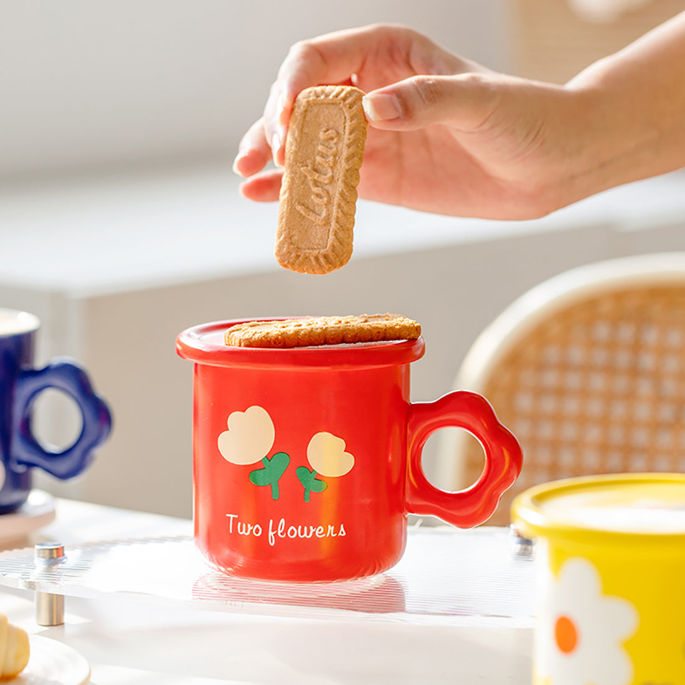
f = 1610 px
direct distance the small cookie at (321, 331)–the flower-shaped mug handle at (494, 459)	8.4cm.
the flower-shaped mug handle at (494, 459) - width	4.3cm.
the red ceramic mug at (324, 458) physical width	11.8cm.
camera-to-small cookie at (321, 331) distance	58.4cm.
